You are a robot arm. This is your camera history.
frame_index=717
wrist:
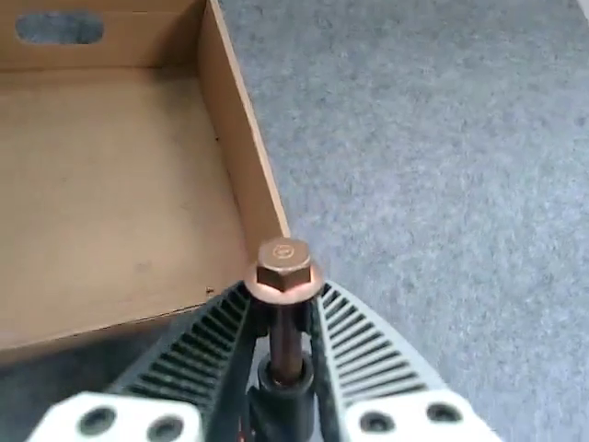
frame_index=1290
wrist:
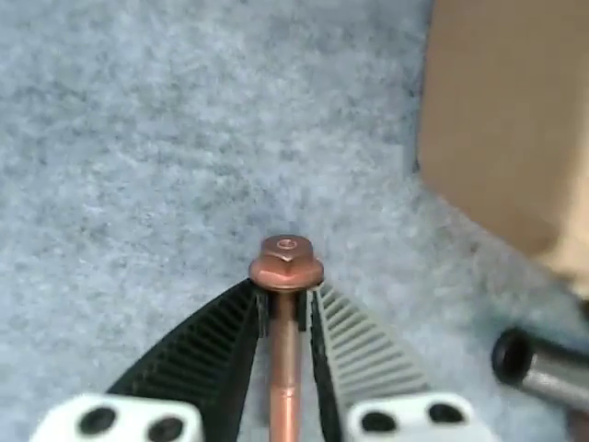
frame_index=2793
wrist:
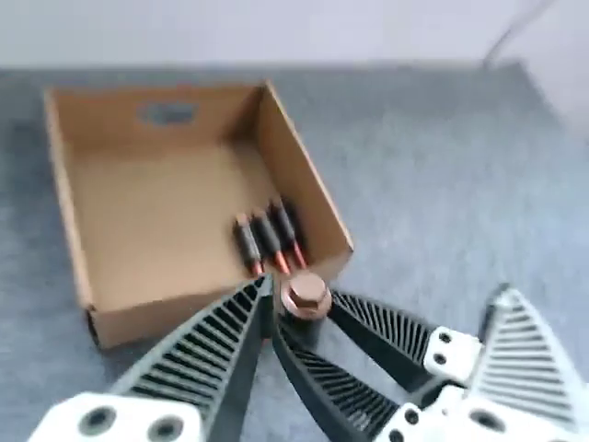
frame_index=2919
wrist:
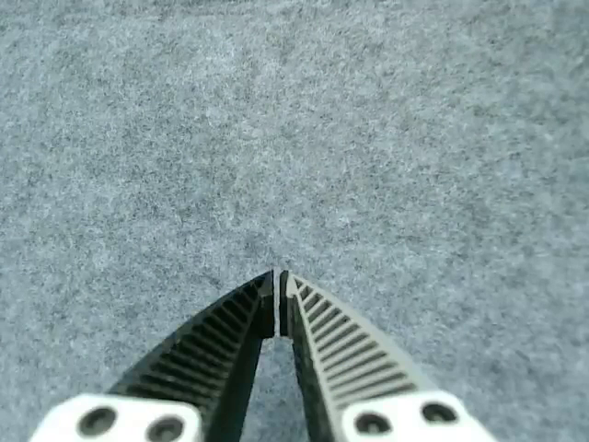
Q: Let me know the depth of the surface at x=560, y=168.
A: around 0.129 m
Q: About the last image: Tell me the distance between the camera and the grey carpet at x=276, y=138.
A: around 0.157 m
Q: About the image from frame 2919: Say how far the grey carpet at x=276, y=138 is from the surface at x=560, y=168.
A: around 0.095 m
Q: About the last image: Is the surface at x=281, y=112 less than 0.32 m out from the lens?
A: yes
